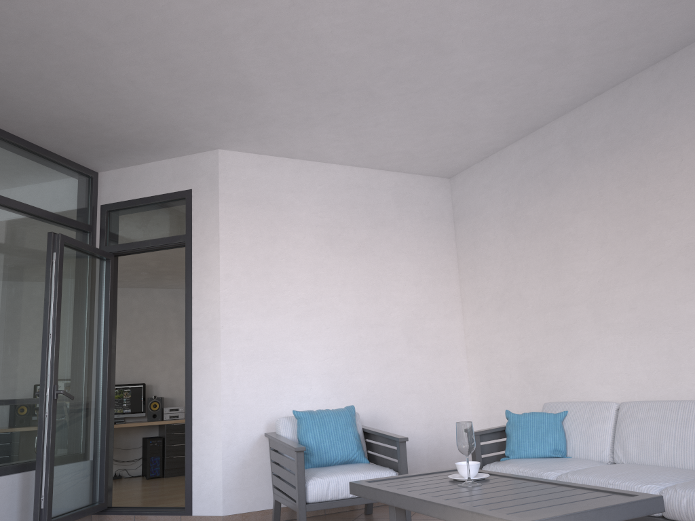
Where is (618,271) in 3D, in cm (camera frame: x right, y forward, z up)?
(185, 411, -7)

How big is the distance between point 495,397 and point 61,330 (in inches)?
138

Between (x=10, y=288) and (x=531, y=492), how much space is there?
3.69 metres

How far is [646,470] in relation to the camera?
10.7 ft

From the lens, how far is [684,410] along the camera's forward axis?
135 inches

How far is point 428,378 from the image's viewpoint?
5.31m

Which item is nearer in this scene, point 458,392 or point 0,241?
point 0,241

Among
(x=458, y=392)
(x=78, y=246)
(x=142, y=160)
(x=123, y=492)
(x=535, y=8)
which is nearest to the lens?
(x=535, y=8)

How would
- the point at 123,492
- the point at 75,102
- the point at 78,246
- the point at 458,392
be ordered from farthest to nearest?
the point at 123,492 > the point at 458,392 > the point at 78,246 > the point at 75,102

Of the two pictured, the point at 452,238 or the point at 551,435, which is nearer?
the point at 551,435

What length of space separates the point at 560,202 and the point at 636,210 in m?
0.68

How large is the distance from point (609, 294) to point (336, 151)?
2.41 metres

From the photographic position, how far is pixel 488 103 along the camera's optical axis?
4353 millimetres

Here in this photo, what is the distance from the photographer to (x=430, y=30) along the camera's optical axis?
3416 mm

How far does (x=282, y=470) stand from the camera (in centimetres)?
411

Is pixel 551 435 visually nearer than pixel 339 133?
Yes

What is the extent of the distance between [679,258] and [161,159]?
155 inches

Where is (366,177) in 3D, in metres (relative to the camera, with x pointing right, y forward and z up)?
(0.17, 5.47, 0.76)

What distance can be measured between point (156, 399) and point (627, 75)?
7229mm

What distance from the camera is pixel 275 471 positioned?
4274 mm

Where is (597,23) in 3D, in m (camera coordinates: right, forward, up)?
(1.43, 3.44, 1.36)

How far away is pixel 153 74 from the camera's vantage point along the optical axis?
3711 mm

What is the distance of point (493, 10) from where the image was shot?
3.27 meters
